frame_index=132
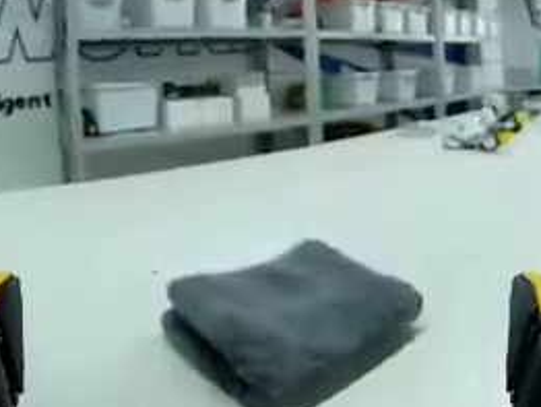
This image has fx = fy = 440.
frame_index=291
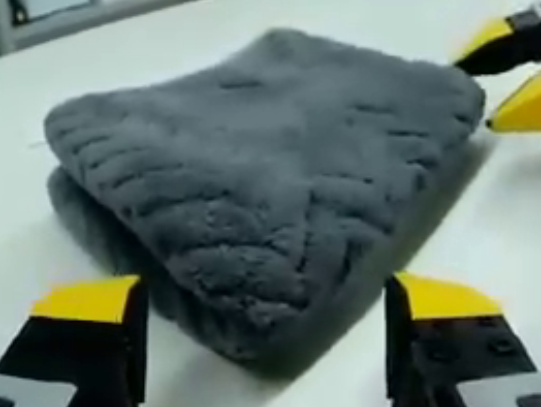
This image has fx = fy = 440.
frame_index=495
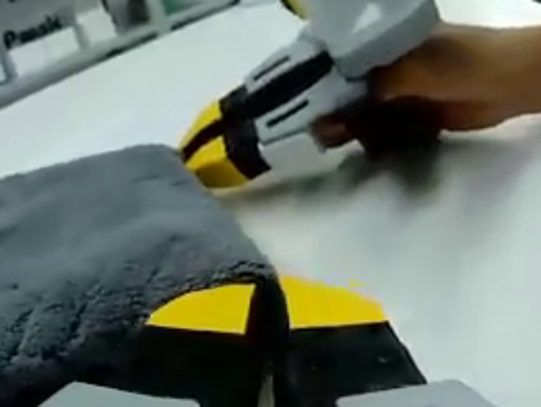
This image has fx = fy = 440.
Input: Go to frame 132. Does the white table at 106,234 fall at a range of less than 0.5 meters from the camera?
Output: No
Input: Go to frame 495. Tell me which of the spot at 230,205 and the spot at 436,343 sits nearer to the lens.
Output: The spot at 436,343
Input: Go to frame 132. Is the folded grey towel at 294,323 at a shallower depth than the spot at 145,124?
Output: Yes
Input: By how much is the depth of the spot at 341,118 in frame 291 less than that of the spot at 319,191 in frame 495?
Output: 0.065 meters
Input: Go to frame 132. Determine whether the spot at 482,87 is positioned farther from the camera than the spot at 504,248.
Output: Yes
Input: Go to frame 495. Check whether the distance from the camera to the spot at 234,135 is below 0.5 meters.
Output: Yes
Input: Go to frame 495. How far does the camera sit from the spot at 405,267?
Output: 0.193 meters
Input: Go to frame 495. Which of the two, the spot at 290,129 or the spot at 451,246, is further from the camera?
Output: The spot at 290,129
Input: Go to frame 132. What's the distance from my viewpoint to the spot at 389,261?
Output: 0.582 meters
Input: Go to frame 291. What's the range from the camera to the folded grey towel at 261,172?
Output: 0.167 meters
